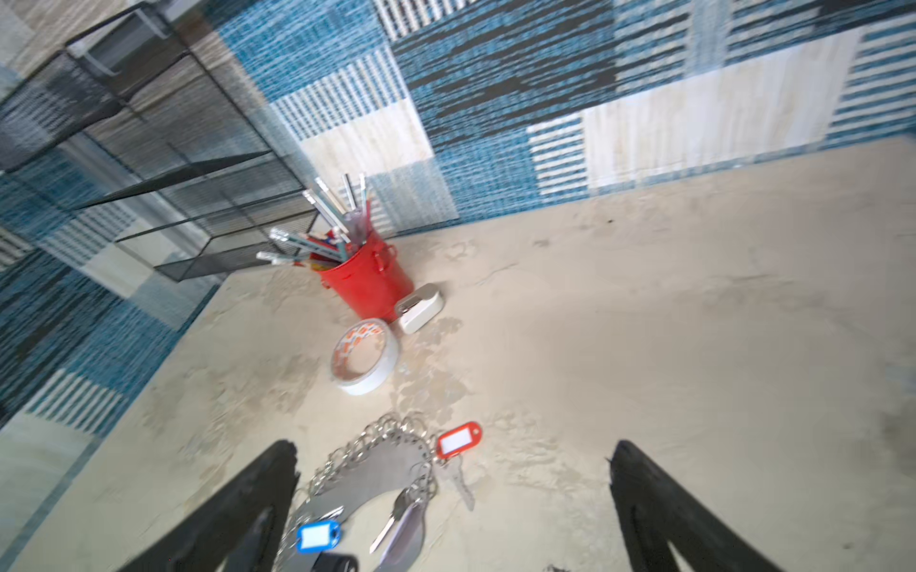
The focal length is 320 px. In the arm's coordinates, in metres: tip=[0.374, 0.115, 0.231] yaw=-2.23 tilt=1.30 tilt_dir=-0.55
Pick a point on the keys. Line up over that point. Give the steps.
Keys: at (391, 520)
Where the gripper would land: (562, 570)
Error right in the picture ≈ -0.145 m
Error up in the picture ≈ 0.042 m
Picture right, in the arm's axes = (cos(yaw), sin(yaw)) = (cos(-2.23), sin(-2.23)) = (-0.612, -0.790)
Picture up, in the arm's axes = (-sin(yaw), cos(yaw)) = (0.790, -0.612)
Move = error right * picture right + error up * picture up = -0.145 * (-0.612, -0.790) + 0.042 * (0.790, -0.612) = (0.122, 0.089) m
New position = tip + move = (0.374, 0.115) + (0.122, 0.089) = (0.496, 0.204) m
Distance to move = sqrt(0.122^2 + 0.089^2) = 0.151 m
Lined up to begin with (within 0.02 m)? 0.151 >= 0.02, so no
